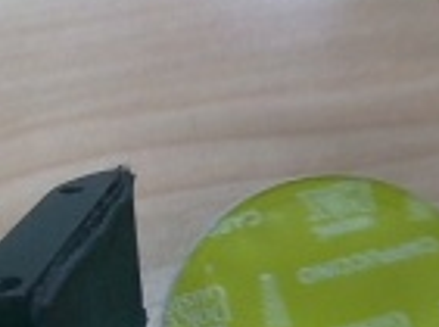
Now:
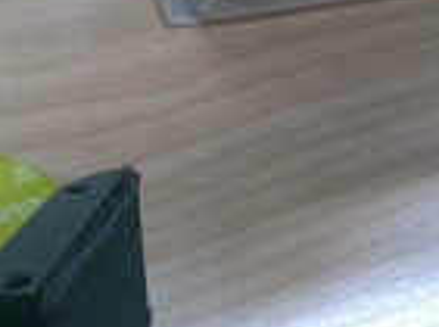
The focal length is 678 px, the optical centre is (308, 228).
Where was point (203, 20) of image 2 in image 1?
out of view
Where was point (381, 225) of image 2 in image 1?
out of view
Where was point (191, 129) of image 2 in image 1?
out of view
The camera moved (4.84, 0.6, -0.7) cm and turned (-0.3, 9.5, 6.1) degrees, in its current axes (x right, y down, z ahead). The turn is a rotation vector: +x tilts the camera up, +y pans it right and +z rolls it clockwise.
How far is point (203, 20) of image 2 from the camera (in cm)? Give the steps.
Match in image 1: out of view, so can't triangulate
Estimated depth ≈ 20.0 cm
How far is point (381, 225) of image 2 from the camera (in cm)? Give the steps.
Match in image 1: out of view, so can't triangulate
Estimated depth ≈ 17.3 cm
